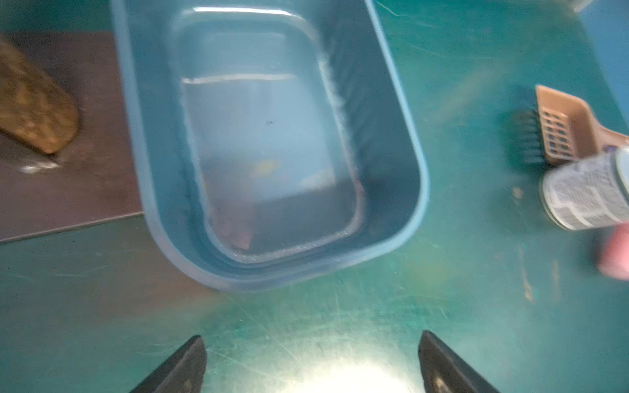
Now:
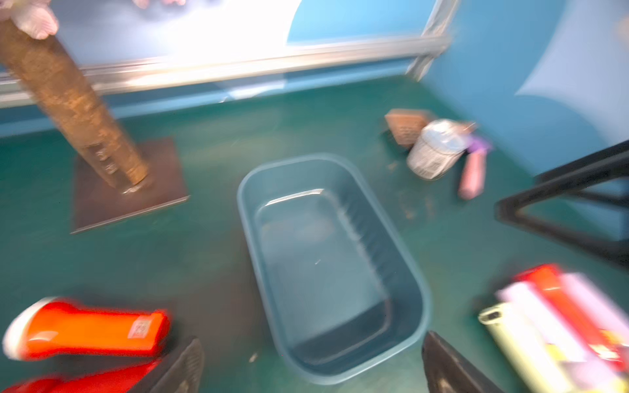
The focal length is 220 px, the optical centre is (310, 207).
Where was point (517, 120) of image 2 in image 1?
out of view
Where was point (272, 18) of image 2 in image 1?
out of view
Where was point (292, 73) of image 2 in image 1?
out of view
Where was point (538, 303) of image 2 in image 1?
out of view
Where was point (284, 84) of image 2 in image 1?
out of view
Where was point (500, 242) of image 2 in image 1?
out of view
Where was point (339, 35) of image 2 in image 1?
out of view
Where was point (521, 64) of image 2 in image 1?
out of view
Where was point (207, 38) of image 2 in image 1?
out of view
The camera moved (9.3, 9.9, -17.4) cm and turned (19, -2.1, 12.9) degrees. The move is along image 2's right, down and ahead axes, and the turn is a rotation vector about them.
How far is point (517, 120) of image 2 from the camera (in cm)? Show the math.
Match in image 1: out of view, so can't triangulate
Estimated depth ≈ 46.3 cm
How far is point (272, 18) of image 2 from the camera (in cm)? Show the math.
Match in image 1: out of view, so can't triangulate
Estimated depth ≈ 39.9 cm
